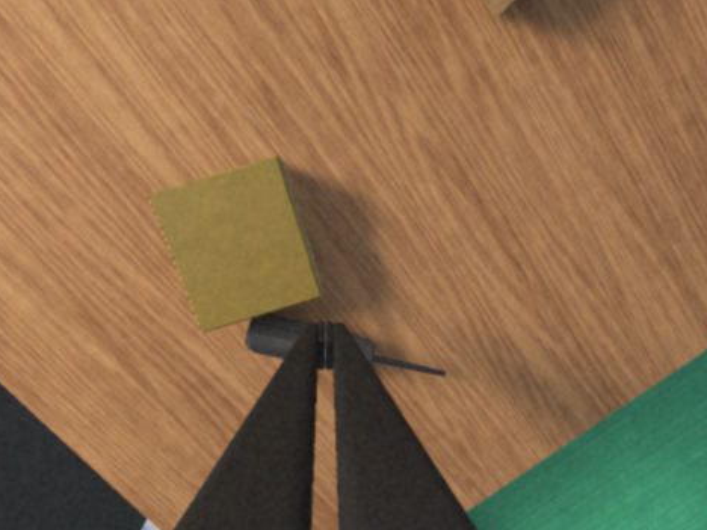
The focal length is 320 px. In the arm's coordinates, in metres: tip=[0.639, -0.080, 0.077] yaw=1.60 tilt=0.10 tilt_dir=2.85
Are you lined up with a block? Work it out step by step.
Block: pixel (239, 243)
Spot straight below the gripper: (322, 293)
Error right in the image ≈ -0.040 m
Error up in the image ≈ 0.036 m
Image right, in the arm's axes = (cos(yaw), sin(yaw)) = (cos(1.60), sin(1.60)) = (-0.029, 1.000)
Image up, in the arm's axes = (-sin(yaw), cos(yaw)) = (-1.000, -0.029)
Move = error right * image right + error up * image up = -0.040 * (-0.029, 1.000) + 0.036 * (-1.000, -0.029) = (-0.035, -0.041) m
Goal = tip + move = (0.639, -0.080) + (-0.035, -0.041) = (0.604, -0.121) m
Length of the move = sqrt((-0.035)^2 + (-0.041)^2) = 0.054 m
Lined up (within 0.02 m)? 0.054 >= 0.02, so no
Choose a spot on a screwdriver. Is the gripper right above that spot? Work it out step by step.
Screwdriver: pixel (284, 332)
Spot straight below the gripper: (322, 293)
Error right in the image ≈ -0.021 m
Error up in the image ≈ -0.016 m
Image right, in the arm's axes = (cos(yaw), sin(yaw)) = (cos(1.60), sin(1.60)) = (-0.029, 1.000)
Image up, in the arm's axes = (-sin(yaw), cos(yaw)) = (-1.000, -0.029)
Move = error right * image right + error up * image up = -0.021 * (-0.029, 1.000) + (-0.016) * (-1.000, -0.029) = (0.017, -0.021) m
Goal = tip + move = (0.639, -0.080) + (0.017, -0.021) = (0.656, -0.101) m
Length of the move = sqrt(0.017^2 + (-0.021)^2) = 0.027 m
Lined up (within 0.02 m)? 0.027 >= 0.02, so no
